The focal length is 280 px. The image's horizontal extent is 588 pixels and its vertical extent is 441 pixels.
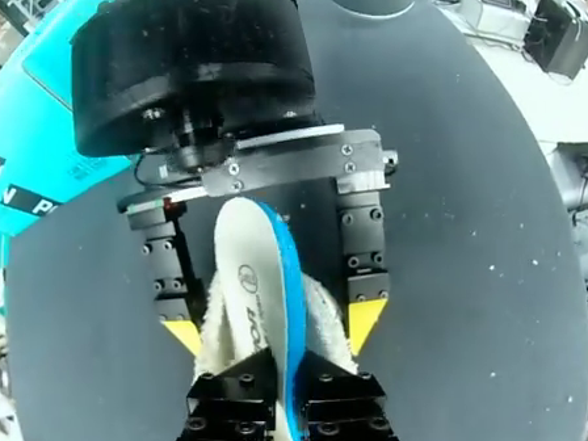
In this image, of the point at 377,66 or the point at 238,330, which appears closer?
the point at 238,330

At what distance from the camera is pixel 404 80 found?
0.693ft

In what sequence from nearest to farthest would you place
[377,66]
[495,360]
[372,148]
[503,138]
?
[372,148]
[495,360]
[503,138]
[377,66]

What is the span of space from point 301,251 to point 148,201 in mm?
97

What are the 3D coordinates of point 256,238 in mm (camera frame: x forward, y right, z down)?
(105, -14, 7)

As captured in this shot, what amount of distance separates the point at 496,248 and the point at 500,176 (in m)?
0.06

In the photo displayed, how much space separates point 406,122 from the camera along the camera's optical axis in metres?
0.20

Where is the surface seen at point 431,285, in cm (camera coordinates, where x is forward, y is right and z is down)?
(15.5, 8.6, 3.8)

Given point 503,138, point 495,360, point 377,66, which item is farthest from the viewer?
point 377,66

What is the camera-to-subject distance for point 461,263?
0.511 feet

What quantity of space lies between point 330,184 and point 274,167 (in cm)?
8.7

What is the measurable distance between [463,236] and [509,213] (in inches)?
1.94

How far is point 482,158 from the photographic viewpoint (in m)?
0.18

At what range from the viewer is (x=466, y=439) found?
113 millimetres

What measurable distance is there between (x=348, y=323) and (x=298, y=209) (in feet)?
0.28

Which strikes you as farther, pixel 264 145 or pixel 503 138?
pixel 503 138

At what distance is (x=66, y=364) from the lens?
17.6 cm

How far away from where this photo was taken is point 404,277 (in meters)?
0.16

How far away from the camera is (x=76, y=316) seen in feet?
0.62

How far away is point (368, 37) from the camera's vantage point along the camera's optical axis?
0.785 ft

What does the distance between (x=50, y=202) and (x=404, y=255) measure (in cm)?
35.4

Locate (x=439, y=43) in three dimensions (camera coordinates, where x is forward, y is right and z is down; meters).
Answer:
(0.227, 0.157, -0.197)

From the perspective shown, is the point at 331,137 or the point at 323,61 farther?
the point at 323,61
